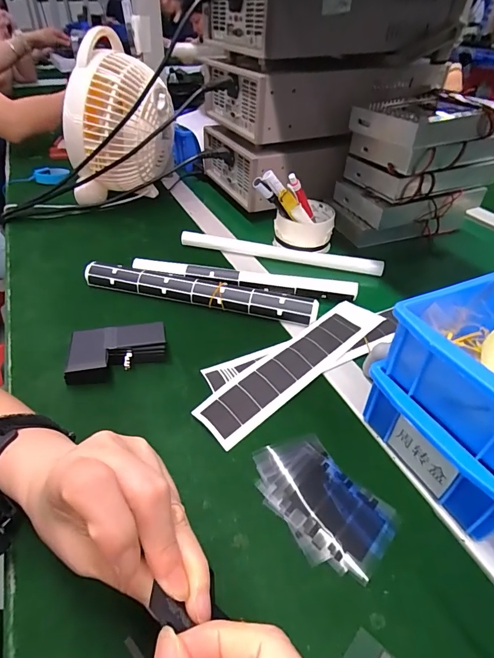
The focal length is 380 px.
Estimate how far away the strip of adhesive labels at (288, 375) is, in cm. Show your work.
Edges: (209, 431), (359, 307)
Real span ≈ 20.0 cm
Apparent span = sqrt((359 - 209)^2 + (431 - 307)^2) = 195 px
Depth = focal length * real span / apparent span = 380 * 20.0 / 195 = 39.0 cm
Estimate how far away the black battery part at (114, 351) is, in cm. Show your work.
Edges: (67, 359), (166, 347)
Real span ≈ 10.3 cm
Apparent span = sqrt((166 - 67)^2 + (359 - 347)^2) = 100 px
Depth = focal length * real span / apparent span = 380 * 10.3 / 100 = 39.1 cm
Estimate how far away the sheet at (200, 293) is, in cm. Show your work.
Edges: (84, 271), (316, 314)
Real span ≈ 29.1 cm
Apparent span = sqrt((316 - 84)^2 + (314 - 271)^2) = 236 px
Depth = focal length * real span / apparent span = 380 * 29.1 / 236 = 46.9 cm
